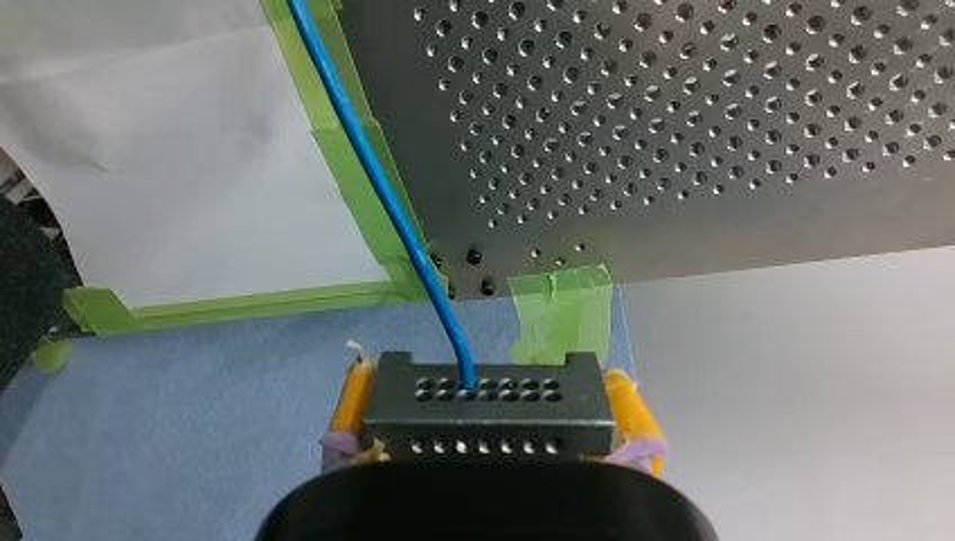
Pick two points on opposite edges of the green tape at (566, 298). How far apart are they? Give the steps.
Real size ≈ 6.8 cm
Opposite edges: (519, 315), (609, 315)
Size in the image = 609 − 519 = 90 px
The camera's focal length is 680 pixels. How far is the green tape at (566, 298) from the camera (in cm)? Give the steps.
Distance = focal length × real size / size in the image = 680 × 6.8 / 90 = 51.4 cm
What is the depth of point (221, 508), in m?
0.700
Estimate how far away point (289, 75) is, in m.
0.392
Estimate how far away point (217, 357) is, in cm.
65.0
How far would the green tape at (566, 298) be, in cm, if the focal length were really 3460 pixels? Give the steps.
Distance = focal length × real size / size in the image = 3460 × 6.8 / 90 = 261.4 cm
